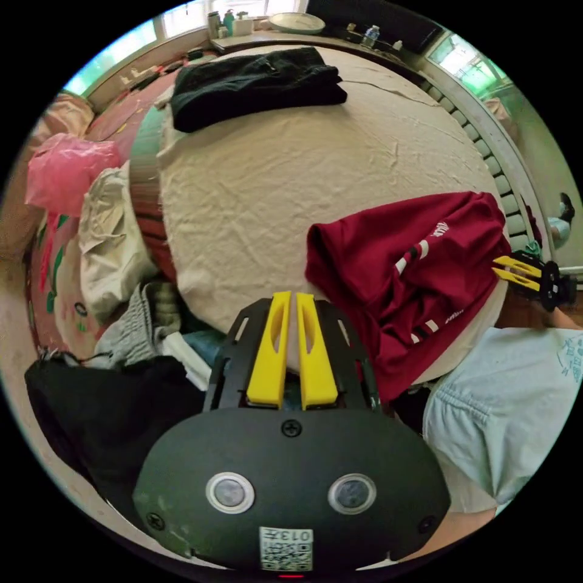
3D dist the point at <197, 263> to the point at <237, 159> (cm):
16.4
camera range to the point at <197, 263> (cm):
19.4
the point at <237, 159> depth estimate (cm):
19.5
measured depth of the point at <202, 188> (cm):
19.1
